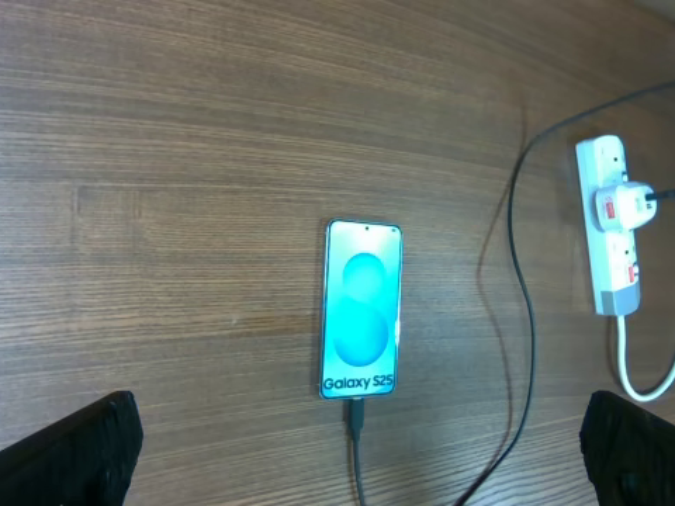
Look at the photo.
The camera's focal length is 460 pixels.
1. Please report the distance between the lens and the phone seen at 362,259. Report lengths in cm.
It's about 38.2 cm away.
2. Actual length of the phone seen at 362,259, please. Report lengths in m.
I'd say 0.145 m.
